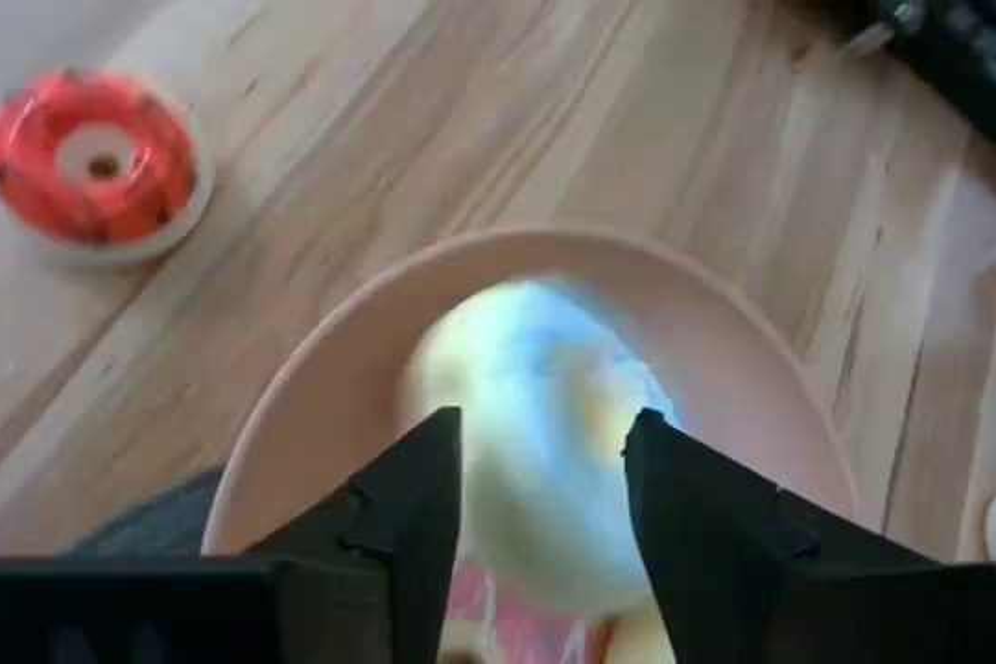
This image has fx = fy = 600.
up or down in the image to move the gripper away from the tiny red donut at column 91, row 157? down
Up or down: where is the tiny red donut at column 91, row 157 in the image relative to the white donut at column 541, row 425? up
Versus the tiny red donut at column 91, row 157, is the white donut at column 541, row 425 further right or further left in the image? right
Would the fingertips stop short of the white donut at column 541, row 425 with the gripper advancing 4 cm? no
